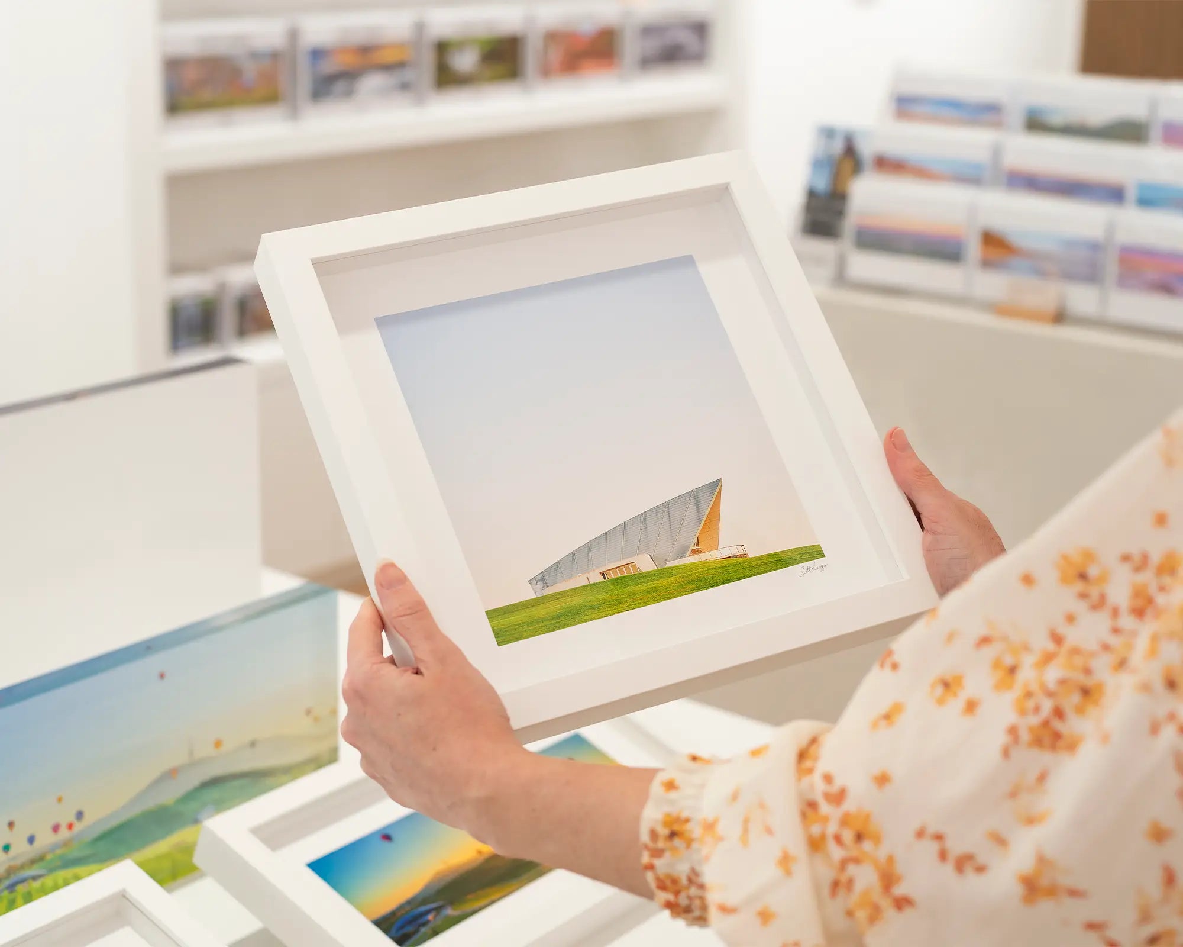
The distance between the camera and the white picture frame at pixel <549, 253> comes out to 124 cm.
The real-world distance between the framed photograph at pixel <572, 434> and the ruffled cuff at pixel <678, 839> is approximately 31 cm.
The picture puts pixel <1108, 617> at a depth of 94 cm.
The framed photograph at pixel <572, 434> sits 122 cm from the camera.
